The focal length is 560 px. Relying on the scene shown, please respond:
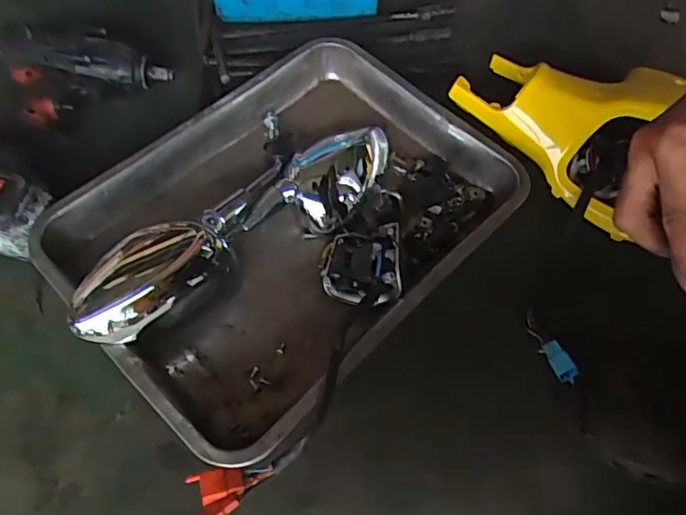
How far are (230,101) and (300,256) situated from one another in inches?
6.95

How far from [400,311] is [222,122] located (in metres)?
0.27

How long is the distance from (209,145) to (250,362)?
0.23 meters

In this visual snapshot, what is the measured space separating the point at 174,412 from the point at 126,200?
0.22 m

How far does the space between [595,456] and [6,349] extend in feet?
1.64

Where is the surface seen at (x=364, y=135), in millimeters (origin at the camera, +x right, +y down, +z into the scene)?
(22, -128, 584)

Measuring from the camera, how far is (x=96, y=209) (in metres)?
0.52

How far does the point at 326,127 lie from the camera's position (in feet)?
2.04

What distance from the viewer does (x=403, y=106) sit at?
601 millimetres

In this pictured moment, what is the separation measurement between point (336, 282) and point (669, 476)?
30.5 cm

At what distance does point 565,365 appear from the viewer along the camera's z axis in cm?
46.8

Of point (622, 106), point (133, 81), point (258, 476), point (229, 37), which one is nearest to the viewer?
point (258, 476)

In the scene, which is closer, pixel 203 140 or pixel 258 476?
pixel 258 476

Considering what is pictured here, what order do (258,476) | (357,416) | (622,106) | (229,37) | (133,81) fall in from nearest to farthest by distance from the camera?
(258,476) < (357,416) < (622,106) < (133,81) < (229,37)

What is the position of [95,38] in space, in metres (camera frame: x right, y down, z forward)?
(-0.261, -0.231, 0.586)

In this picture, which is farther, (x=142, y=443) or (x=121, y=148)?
(x=121, y=148)

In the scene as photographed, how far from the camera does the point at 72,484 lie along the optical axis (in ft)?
1.41

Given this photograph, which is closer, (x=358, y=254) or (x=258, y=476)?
(x=258, y=476)

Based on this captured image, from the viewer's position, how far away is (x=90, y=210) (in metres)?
0.52

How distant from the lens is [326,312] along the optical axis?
50.5 cm

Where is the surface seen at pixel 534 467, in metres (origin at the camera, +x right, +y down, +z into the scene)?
(0.151, 0.165, 0.437)

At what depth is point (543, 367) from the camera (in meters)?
0.48

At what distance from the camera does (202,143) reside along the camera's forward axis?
1.840 feet
